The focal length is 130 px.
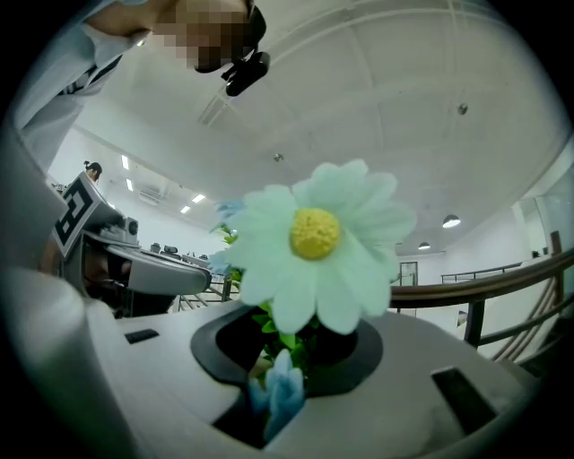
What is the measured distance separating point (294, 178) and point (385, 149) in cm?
248.8

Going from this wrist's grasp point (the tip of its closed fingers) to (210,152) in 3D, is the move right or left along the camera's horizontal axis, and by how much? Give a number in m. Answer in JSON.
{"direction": "left", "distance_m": 1.529}

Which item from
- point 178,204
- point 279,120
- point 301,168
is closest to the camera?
point 279,120

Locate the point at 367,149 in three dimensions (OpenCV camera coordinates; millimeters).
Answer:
(1770, -1718, 2538)

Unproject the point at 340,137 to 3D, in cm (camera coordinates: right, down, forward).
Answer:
(108.7, -184.5, 242.6)

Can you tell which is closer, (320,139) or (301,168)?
(320,139)

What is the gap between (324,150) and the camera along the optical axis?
280.1 centimetres

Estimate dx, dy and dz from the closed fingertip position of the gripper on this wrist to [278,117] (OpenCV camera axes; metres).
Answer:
(-0.179, -2.104, 2.053)

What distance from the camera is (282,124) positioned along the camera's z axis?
228.8 centimetres

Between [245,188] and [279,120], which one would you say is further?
[245,188]

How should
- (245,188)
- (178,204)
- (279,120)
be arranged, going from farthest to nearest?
(178,204), (245,188), (279,120)

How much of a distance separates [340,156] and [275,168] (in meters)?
1.721

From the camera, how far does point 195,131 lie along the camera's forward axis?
1.948 meters

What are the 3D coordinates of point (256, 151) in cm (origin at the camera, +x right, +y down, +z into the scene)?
(-78.3, -181.9, 299.1)

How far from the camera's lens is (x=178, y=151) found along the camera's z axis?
1.796m

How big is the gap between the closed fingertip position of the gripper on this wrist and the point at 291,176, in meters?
3.963

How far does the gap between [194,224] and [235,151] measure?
5.507 m

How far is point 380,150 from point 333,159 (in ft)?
3.712

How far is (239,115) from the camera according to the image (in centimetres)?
199.1

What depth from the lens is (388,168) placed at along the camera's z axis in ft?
9.330

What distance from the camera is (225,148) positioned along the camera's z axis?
2475mm

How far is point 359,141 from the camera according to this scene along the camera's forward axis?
94.58 inches

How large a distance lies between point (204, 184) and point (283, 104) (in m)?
2.064

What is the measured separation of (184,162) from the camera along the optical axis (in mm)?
1922

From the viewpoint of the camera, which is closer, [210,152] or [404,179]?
[210,152]

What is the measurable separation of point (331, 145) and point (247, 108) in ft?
6.194
